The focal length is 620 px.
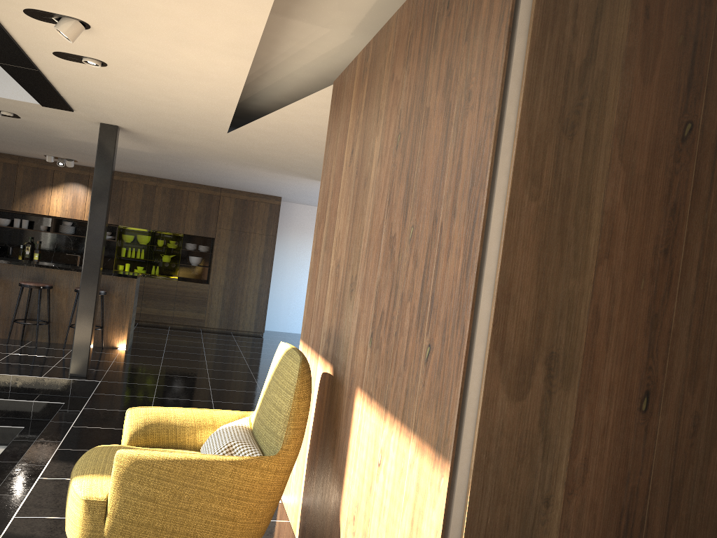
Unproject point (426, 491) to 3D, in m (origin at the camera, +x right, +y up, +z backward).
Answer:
(0.20, -0.64, -1.85)

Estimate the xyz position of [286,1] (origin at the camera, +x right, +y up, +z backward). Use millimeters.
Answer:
(-417, 1605, -3606)

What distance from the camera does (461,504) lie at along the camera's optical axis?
174 centimetres

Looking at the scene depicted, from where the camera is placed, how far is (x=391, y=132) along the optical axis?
104 inches

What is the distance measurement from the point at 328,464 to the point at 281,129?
3.59 m

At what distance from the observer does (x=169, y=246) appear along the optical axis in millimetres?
11835

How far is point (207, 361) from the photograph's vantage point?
27.9 feet

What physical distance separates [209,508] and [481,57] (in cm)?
203

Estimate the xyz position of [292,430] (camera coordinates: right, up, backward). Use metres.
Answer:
(-0.29, -0.67, -2.74)

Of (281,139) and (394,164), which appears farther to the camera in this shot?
(281,139)

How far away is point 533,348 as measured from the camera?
69.2 inches

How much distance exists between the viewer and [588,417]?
1.82 meters

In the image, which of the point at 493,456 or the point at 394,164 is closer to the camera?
the point at 493,456

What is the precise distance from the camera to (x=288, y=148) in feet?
21.7

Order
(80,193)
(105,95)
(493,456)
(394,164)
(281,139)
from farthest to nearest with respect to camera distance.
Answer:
(80,193) > (281,139) > (105,95) > (394,164) > (493,456)

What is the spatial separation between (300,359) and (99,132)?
4.84 meters

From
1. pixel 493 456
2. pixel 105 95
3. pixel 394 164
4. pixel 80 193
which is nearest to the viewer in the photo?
pixel 493 456

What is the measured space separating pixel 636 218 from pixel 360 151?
157 centimetres

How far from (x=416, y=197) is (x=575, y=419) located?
92 centimetres

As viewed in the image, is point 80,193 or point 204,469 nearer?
point 204,469

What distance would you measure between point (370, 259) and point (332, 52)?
2263 millimetres

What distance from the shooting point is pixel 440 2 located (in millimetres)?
2251

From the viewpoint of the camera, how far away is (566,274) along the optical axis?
177 centimetres
